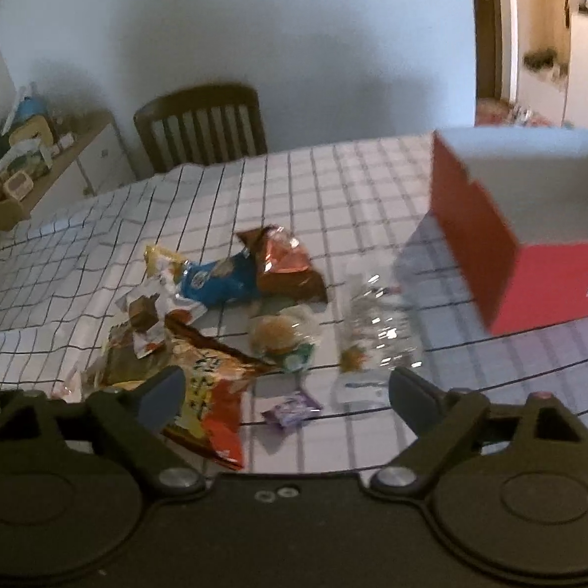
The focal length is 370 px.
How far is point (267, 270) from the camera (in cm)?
32.3
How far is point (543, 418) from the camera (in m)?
0.071
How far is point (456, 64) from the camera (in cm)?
100.0
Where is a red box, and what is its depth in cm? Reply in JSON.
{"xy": [557, 227], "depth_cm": 36.2}
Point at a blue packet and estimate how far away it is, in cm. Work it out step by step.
Position in the image: (221, 281)
Endpoints: (214, 261), (224, 302)
Apparent size = √((224 - 214)² + (302 - 261)²) = 42 px
Real size ≈ 4.4 cm
Distance from the camera = focal length · real size / apparent size = 370 · 4.4 / 42 = 38.8 cm
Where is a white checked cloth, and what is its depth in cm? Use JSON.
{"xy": [345, 211], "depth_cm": 45.5}
